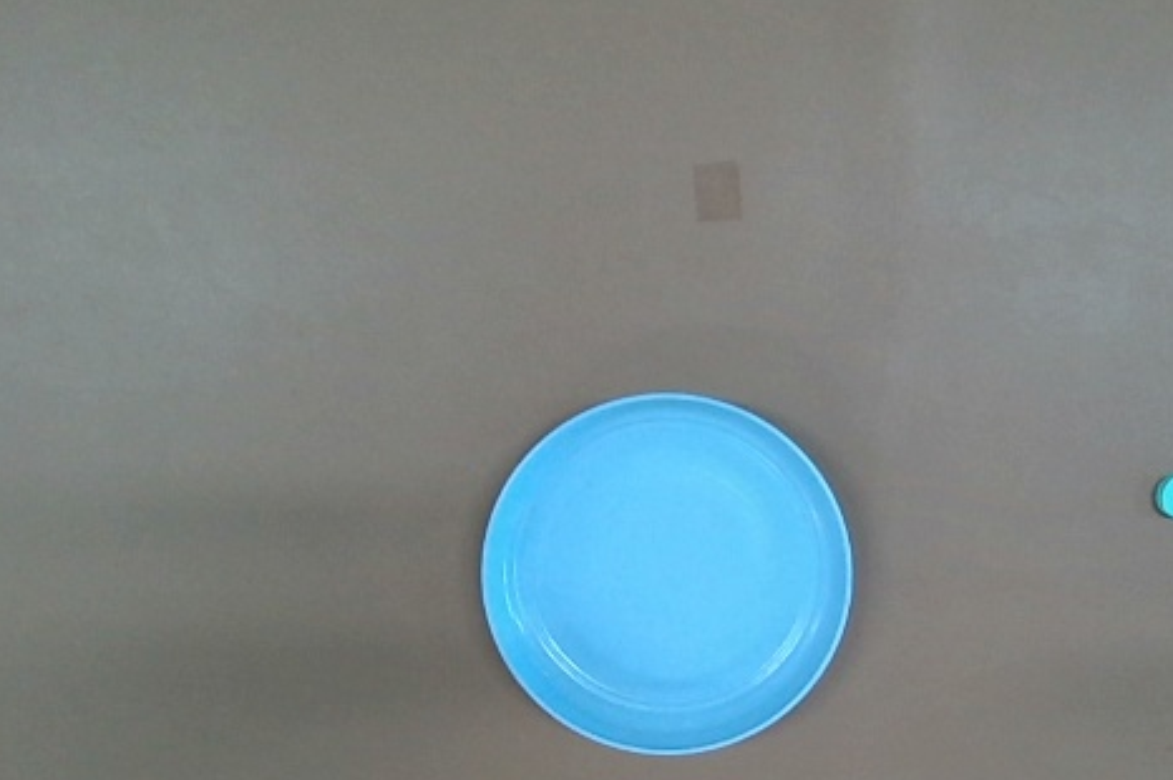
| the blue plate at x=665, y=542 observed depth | 21 in |
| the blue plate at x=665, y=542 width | 8 in |
